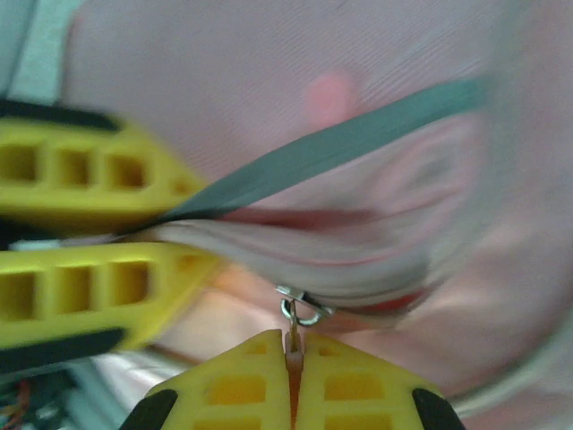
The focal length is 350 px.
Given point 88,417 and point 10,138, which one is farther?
point 88,417

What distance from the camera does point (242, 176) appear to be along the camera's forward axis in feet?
0.306

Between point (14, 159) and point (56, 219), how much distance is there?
18mm

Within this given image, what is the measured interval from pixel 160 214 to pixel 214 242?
0.64 inches

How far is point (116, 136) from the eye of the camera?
90 millimetres

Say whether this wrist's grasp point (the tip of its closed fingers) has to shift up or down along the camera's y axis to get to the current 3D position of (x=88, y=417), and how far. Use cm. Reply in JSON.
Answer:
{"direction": "down", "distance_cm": 15.0}

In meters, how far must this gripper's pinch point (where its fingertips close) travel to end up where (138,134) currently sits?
0.071

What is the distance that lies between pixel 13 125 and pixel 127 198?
29mm

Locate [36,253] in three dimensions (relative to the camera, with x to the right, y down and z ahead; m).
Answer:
(-0.055, 0.008, 0.076)

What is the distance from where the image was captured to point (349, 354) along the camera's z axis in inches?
3.05

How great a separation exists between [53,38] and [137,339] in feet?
1.785

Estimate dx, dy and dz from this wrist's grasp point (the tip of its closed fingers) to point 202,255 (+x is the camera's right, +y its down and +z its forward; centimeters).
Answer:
(-2.4, -2.5, 0.3)

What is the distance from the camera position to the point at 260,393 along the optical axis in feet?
0.227

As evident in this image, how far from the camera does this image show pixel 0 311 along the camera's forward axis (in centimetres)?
7.2

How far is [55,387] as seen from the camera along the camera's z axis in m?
0.350

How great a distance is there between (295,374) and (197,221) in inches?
1.75

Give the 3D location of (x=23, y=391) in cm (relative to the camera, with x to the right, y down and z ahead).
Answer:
(-27.7, 18.2, 36.7)

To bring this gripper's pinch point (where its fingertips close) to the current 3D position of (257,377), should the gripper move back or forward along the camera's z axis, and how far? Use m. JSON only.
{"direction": "back", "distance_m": 0.023}

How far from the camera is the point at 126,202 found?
86mm

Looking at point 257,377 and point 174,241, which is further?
point 174,241

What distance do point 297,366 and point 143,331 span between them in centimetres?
3.9

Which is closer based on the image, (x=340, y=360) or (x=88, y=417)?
(x=340, y=360)

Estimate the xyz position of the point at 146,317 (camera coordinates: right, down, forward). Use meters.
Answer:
(-0.034, 0.024, 0.086)

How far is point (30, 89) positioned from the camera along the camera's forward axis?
48.3 cm

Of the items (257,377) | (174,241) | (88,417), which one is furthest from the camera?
(88,417)

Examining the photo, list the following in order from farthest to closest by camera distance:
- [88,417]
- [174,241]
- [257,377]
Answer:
1. [88,417]
2. [174,241]
3. [257,377]

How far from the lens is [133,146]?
0.091 m
